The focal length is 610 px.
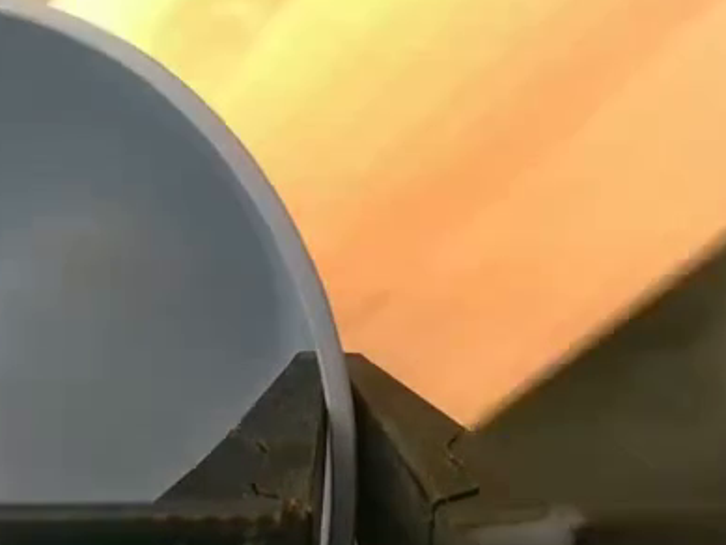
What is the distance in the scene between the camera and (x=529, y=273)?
16.6 cm

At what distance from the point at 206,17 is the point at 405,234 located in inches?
3.77

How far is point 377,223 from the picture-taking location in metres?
0.18

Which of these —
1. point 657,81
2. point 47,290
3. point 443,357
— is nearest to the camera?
point 47,290

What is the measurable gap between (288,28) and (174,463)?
12.9 cm

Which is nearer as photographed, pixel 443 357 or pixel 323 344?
pixel 323 344

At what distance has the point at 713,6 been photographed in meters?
0.15

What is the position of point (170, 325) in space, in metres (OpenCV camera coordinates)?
(-0.042, 0.012, 0.126)

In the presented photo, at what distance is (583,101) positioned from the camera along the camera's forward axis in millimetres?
159

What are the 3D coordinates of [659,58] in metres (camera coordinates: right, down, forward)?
(0.069, -0.051, 0.153)

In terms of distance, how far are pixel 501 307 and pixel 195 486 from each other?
0.12 meters

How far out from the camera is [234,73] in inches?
7.41

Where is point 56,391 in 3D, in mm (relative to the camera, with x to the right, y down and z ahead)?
(-71, 28, 131)

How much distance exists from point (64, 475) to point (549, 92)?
0.496 feet

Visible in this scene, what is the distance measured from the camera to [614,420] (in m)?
0.17

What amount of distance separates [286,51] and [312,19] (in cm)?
1.2

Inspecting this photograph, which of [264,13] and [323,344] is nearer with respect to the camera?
[323,344]

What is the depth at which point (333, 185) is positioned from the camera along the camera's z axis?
181mm

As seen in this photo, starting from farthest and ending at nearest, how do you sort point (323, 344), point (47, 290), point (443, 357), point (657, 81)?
point (443, 357)
point (657, 81)
point (47, 290)
point (323, 344)

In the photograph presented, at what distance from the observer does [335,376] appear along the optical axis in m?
0.09

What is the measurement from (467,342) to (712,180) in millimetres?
69

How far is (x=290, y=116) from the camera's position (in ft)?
0.60

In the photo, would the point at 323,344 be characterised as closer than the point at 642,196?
Yes
